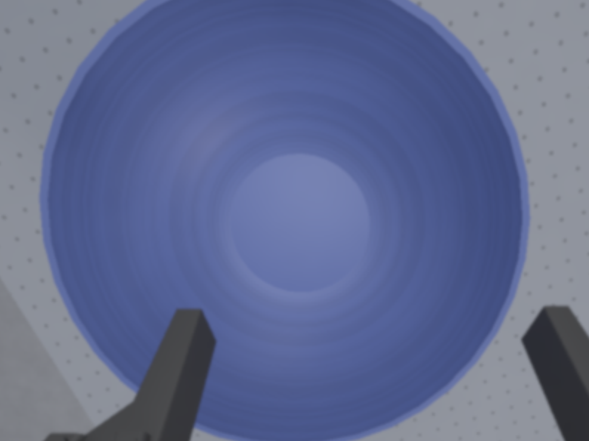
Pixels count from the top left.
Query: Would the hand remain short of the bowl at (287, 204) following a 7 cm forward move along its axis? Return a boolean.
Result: true
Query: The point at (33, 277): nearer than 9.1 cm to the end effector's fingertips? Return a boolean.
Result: false
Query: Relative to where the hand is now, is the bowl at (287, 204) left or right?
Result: Left.
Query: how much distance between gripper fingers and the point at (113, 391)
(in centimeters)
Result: approx 20.4 cm
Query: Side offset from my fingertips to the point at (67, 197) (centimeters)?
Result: For the point at (67, 197): 11.5 cm to the left.
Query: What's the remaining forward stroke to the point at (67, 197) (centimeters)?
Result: About 5.4 cm along the axis.
